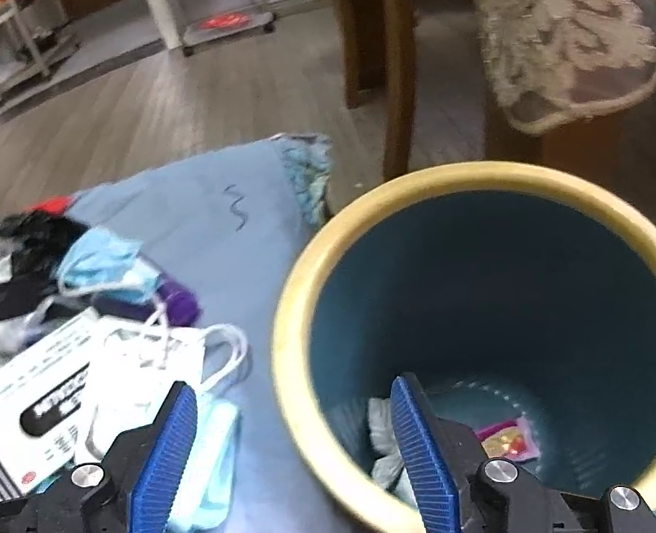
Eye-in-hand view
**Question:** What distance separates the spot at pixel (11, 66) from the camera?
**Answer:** About 1886 mm

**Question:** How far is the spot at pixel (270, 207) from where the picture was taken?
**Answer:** About 354 mm

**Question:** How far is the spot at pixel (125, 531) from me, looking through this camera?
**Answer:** About 61 mm

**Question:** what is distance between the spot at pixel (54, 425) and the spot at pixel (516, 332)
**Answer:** About 377 mm

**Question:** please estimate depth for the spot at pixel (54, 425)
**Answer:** About 208 mm

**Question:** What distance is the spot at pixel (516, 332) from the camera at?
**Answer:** About 381 mm

